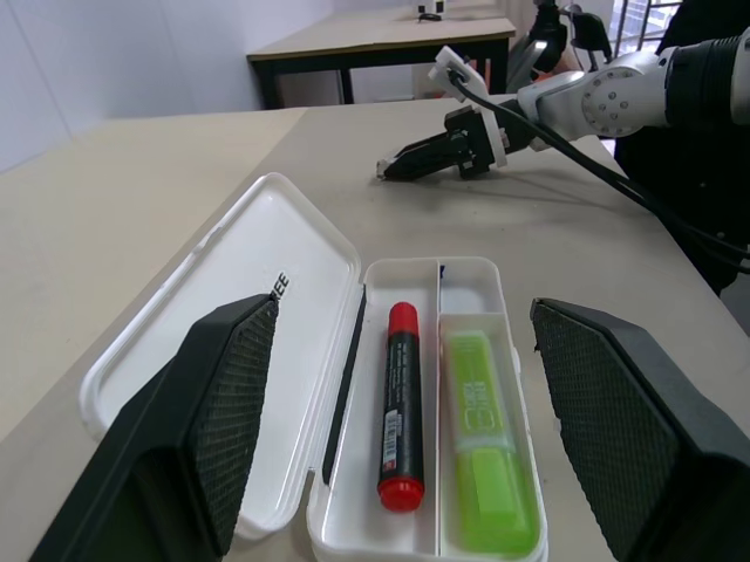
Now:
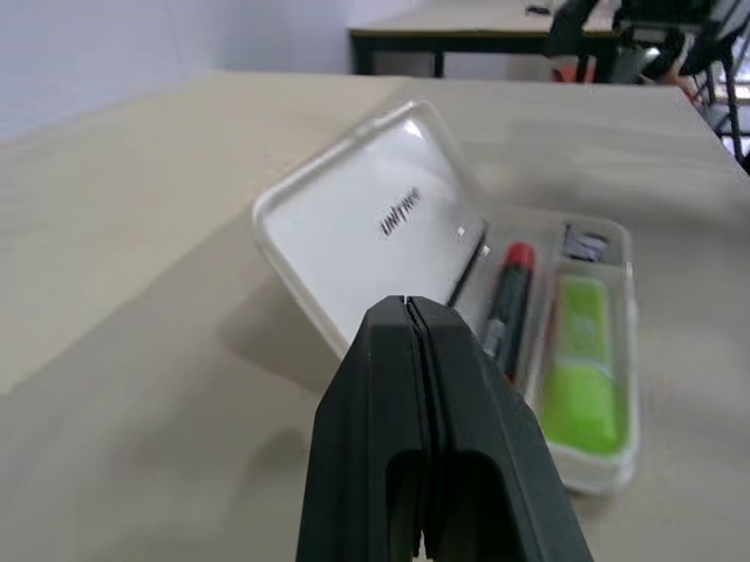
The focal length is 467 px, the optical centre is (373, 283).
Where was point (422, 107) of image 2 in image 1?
[290, 178]
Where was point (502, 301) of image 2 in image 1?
[393, 384]
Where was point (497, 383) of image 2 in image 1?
on the gripper
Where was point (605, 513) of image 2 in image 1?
out of view
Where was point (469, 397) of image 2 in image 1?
on the gripper
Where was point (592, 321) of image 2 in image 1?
[483, 385]
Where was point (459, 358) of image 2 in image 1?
on the gripper
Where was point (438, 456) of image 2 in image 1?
on the gripper
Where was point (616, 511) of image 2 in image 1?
out of view
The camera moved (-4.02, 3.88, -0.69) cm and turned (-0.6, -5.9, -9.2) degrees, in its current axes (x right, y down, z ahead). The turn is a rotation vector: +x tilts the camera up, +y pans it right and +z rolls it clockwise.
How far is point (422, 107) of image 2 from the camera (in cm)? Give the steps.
In image 1: (290, 178)
Lens distortion: small
Corrected for the turn = (290, 178) rotated by (0.6, 5.9, 9.2) degrees = (357, 166)
Parallax in x = 357 − 422 = -65 px
Pixels from centre = 357 − 373 = -16 px
Depth = (focal length × move right − pixels from centre × move ahead) ÷ parallax = (467 × (-4.02) − (-16) × (-0.69)) ÷ (-65) = (-1877.34 − 11.04) ÷ (-65) = -1888.38 ÷ (-65) = 29.1 cm
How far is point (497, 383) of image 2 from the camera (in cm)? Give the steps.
In image 1: it moves with the camera, so can't triangulate
Depth ≈ 6.9 cm
